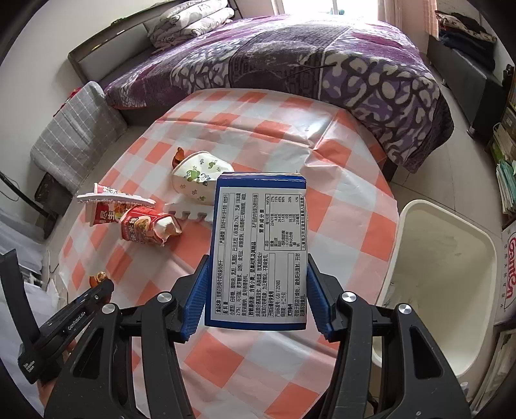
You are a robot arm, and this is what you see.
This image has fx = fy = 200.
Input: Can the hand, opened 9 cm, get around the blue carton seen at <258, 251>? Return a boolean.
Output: True
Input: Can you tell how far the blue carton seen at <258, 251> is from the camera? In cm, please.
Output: 10.6 cm
